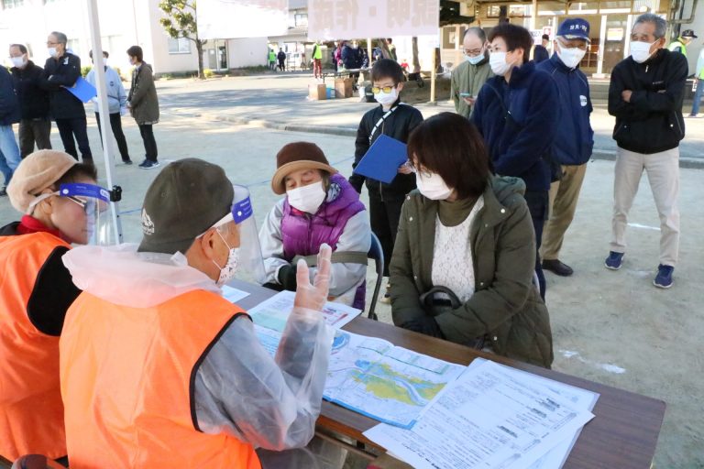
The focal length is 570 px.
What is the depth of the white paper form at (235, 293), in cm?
217.7
